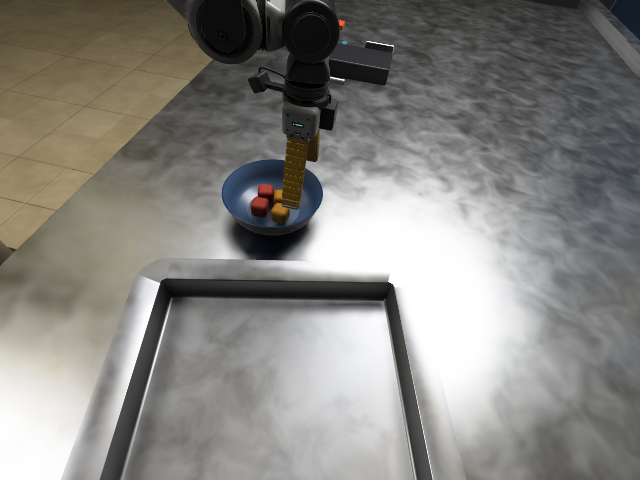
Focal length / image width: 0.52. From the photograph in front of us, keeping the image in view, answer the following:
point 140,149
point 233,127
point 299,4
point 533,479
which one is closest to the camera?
point 299,4

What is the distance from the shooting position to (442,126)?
0.911m

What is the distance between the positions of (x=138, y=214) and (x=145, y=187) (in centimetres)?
7.3

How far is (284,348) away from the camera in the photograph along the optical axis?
0.483m

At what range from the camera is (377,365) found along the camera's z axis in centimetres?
47.9

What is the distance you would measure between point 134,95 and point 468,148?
252.6 centimetres

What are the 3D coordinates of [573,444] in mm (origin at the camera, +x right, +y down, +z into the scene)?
(326, 263, 441)

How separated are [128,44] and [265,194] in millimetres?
3298

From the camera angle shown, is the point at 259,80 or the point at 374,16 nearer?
the point at 259,80

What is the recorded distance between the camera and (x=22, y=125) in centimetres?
217.3

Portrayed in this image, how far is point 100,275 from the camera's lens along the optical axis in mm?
539

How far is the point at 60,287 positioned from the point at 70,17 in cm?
405.7

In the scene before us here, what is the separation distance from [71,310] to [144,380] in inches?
6.69

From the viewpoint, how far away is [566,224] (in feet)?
2.320

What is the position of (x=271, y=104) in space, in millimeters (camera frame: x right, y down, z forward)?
(-128, -358, 908)

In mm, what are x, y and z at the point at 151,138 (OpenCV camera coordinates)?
(-378, -228, 772)

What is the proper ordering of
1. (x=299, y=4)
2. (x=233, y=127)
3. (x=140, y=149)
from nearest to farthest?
(x=299, y=4)
(x=140, y=149)
(x=233, y=127)

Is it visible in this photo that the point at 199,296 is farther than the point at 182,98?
No

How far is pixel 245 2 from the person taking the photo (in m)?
0.382

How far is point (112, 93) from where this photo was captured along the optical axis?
2499 millimetres

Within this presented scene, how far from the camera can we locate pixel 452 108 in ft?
3.207

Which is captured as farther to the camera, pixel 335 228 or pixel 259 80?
pixel 335 228

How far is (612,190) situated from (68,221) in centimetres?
113.7
